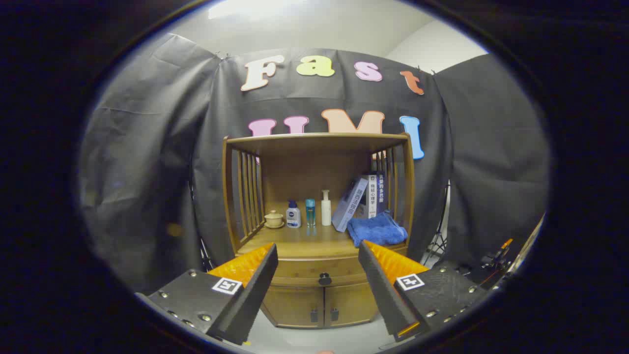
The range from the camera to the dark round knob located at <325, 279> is 16 inches.
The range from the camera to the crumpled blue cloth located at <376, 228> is 19 inches.
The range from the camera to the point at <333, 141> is 19 inches.
